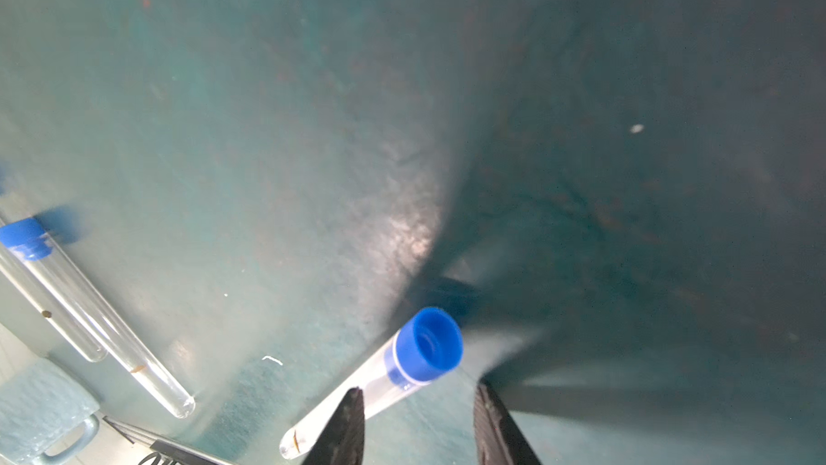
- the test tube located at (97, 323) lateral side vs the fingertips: left
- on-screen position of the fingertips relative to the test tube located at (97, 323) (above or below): below
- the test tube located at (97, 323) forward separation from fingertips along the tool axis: 85 mm
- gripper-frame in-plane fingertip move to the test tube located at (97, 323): left 203 mm and down 48 mm
